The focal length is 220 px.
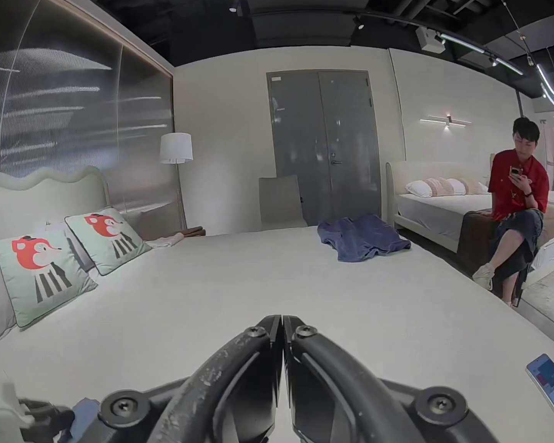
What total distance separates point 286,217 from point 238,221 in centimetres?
116.7

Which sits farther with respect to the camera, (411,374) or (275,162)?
(275,162)

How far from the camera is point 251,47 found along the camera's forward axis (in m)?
2.501

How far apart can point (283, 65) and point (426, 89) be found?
7.330 ft

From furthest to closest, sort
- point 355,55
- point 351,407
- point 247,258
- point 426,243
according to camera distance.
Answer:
1. point 355,55
2. point 426,243
3. point 247,258
4. point 351,407

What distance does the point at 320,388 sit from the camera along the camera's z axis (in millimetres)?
63

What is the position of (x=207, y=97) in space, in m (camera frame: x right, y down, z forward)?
(-0.985, -1.746, 2.669)

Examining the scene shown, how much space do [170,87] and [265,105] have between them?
58.33 inches

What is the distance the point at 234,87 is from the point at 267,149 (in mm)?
1031

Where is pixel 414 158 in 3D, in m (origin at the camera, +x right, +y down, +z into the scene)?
(2.007, -0.943, 2.711)

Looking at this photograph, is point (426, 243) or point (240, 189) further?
point (240, 189)

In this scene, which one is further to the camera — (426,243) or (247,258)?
(426,243)

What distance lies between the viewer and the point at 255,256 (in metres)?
0.926

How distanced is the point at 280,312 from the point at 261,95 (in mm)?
2908

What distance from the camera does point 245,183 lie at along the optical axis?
2875 millimetres

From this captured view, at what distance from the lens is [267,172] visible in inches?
112.37

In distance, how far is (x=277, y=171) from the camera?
285.2cm

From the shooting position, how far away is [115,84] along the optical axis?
148.2 cm

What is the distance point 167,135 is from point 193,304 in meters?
2.050

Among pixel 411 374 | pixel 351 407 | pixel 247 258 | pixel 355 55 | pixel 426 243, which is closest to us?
pixel 351 407

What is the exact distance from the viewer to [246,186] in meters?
2.882

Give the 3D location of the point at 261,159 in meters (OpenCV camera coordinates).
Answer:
(-0.206, -0.821, 2.822)

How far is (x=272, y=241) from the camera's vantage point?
3.642ft
